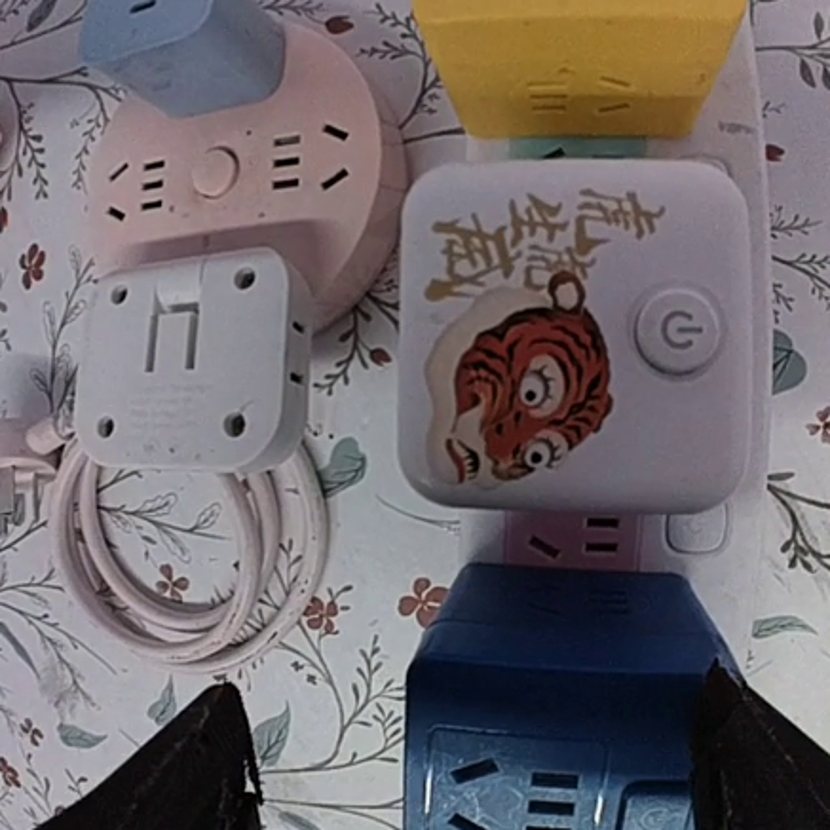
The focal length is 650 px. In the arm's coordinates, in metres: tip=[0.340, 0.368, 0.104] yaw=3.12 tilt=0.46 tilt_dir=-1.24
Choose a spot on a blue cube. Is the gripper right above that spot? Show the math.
Blue cube: at (574, 696)
Where the gripper would land: (478, 699)
Offset right in the image ≈ 0.016 m
Offset up in the image ≈ 0.001 m
Image right, in the arm's axes = (cos(yaw), sin(yaw)) = (cos(3.12), sin(3.12)) = (-1.000, 0.022)
Image up, in the arm's axes = (-sin(yaw), cos(yaw)) = (-0.022, -1.000)
Move = offset right * image right + offset up * image up = 0.016 * (-1.000, 0.022) + 0.001 * (-0.022, -1.000) = (-0.016, -0.001) m
New position = tip + move = (0.340, 0.368) + (-0.016, -0.001) = (0.324, 0.367) m
Length of the move = sqrt((-0.016)^2 + (-0.001)^2) = 0.016 m
Lined up (within 0.02 m)? 0.016 < 0.02, so yes
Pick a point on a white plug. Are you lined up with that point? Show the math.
White plug: at (574, 344)
Where the gripper would land: (478, 699)
Offset right in the image ≈ 0.016 m
Offset up in the image ≈ 0.058 m
Image right, in the arm's axes = (cos(yaw), sin(yaw)) = (cos(3.12), sin(3.12)) = (-1.000, 0.022)
Image up, in the arm's axes = (-sin(yaw), cos(yaw)) = (-0.022, -1.000)
Move = offset right * image right + offset up * image up = 0.016 * (-1.000, 0.022) + 0.058 * (-0.022, -1.000) = (-0.017, -0.058) m
New position = tip + move = (0.340, 0.368) + (-0.017, -0.058) = (0.323, 0.310) m
Length of the move = sqrt((-0.017)^2 + (-0.058)^2) = 0.060 m
Lined up (within 0.02 m)? 0.060 >= 0.02, so no
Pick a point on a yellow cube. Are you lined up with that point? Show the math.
Yellow cube: at (580, 21)
Where the gripper would land: (478, 699)
Offset right in the image ≈ 0.021 m
Offset up in the image ≈ 0.113 m
Image right, in the arm's axes = (cos(yaw), sin(yaw)) = (cos(3.12), sin(3.12)) = (-1.000, 0.022)
Image up, in the arm's axes = (-sin(yaw), cos(yaw)) = (-0.022, -1.000)
Move = offset right * image right + offset up * image up = 0.021 * (-1.000, 0.022) + 0.113 * (-0.022, -1.000) = (-0.023, -0.113) m
New position = tip + move = (0.340, 0.368) + (-0.023, -0.113) = (0.317, 0.255) m
Length of the move = sqrt((-0.023)^2 + (-0.113)^2) = 0.115 m
Lined up (within 0.02 m)? 0.115 >= 0.02, so no
